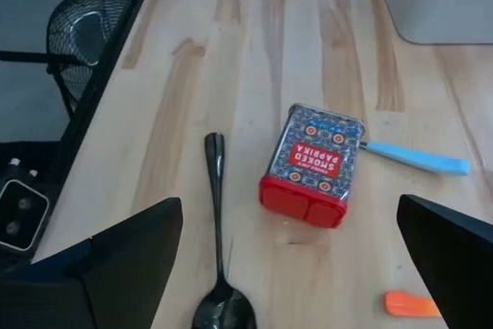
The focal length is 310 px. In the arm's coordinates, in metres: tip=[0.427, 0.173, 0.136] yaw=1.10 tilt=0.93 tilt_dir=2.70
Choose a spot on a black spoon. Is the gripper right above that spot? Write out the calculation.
Black spoon: pixel (218, 238)
Going straight down, the gripper lands at: (291, 289)
Gap right in the image ≈ -0.057 m
Gap up in the image ≈ 0.037 m
Image right, in the arm's axes = (cos(yaw), sin(yaw)) = (cos(1.10), sin(1.10)) = (0.454, 0.891)
Image up, in the arm's axes = (-sin(yaw), cos(yaw)) = (-0.891, 0.454)
Move = gap right · image right + gap up · image up = -0.057 · (0.454, 0.891) + 0.037 · (-0.891, 0.454) = (-0.059, -0.034) m
Goal = tip + move = (0.427, 0.173) + (-0.059, -0.034) = (0.368, 0.139) m
Distance to move = √((-0.059)² + (-0.034)²) = 0.068 m
Lined up (within 0.02 m)? 0.068 ≥ 0.02, so no
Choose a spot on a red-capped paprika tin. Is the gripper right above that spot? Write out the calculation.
Red-capped paprika tin: pixel (312, 163)
Going straight down, the gripper lands at: (291, 289)
Gap right in the image ≈ 0.018 m
Gap up in the image ≈ 0.081 m
Image right, in the arm's axes = (cos(yaw), sin(yaw)) = (cos(1.10), sin(1.10)) = (0.454, 0.891)
Image up, in the arm's axes = (-sin(yaw), cos(yaw)) = (-0.891, 0.454)
Move = gap right · image right + gap up · image up = 0.018 · (0.454, 0.891) + 0.081 · (-0.891, 0.454) = (-0.064, 0.053) m
Goal = tip + move = (0.427, 0.173) + (-0.064, 0.053) = (0.363, 0.226) m
Distance to move = √((-0.064)² + 0.053²) = 0.083 m
Lined up (within 0.02 m)? 0.083 ≥ 0.02, so no
